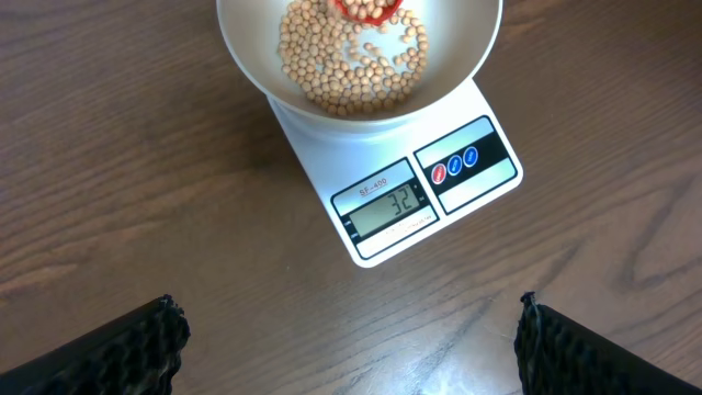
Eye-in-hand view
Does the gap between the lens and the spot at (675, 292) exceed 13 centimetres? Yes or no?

yes

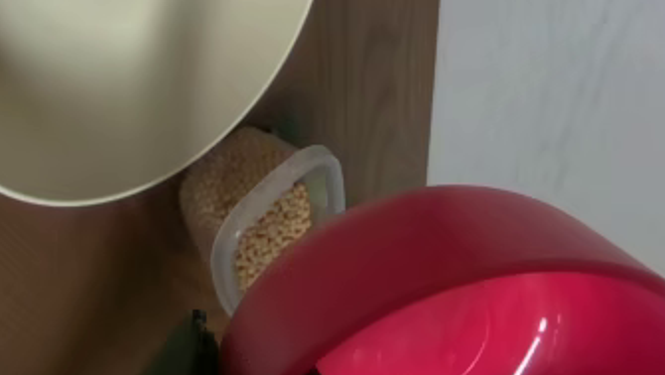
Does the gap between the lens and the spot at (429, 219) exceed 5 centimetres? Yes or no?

yes

